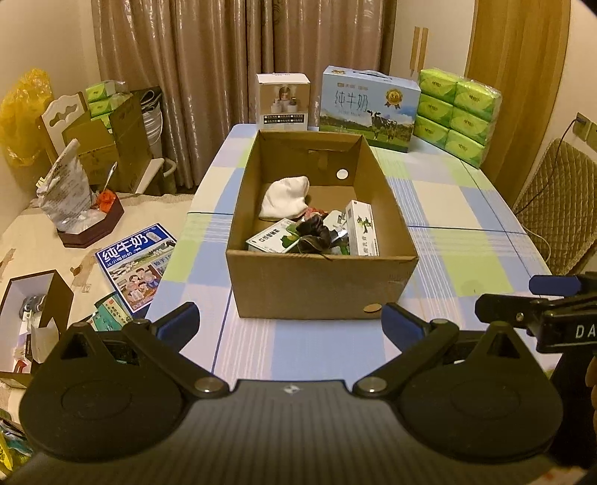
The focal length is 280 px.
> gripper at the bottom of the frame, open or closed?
open, fingers apart
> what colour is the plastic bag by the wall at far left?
yellow
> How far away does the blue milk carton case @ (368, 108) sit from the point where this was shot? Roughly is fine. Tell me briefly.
Depth: 69 centimeters.
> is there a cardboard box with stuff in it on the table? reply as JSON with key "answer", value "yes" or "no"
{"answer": "yes"}
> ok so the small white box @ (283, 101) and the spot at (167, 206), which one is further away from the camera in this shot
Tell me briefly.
The spot at (167, 206), by depth.
